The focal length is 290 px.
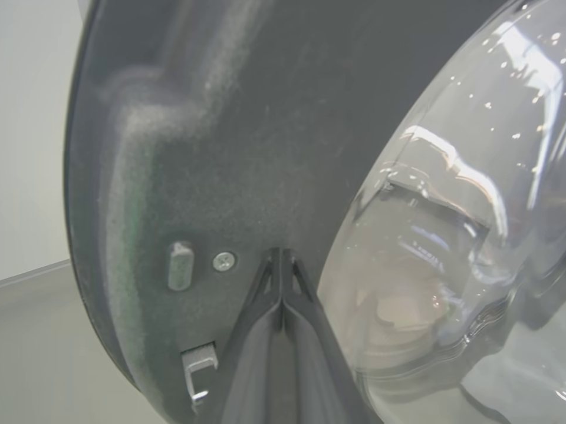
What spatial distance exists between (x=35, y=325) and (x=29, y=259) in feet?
0.454

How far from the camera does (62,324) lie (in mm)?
561

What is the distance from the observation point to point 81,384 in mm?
484

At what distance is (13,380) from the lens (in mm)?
470

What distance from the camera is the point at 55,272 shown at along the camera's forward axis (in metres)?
0.605

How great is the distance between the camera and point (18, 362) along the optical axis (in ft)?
1.617

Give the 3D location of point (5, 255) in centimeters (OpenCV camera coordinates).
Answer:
(-56.9, 8.9, 56.3)

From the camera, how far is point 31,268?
584 millimetres

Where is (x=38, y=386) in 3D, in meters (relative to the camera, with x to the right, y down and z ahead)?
(-0.428, 0.306, 0.469)

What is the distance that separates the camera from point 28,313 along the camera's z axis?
56.6 cm

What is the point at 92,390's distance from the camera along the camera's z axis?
0.484 m
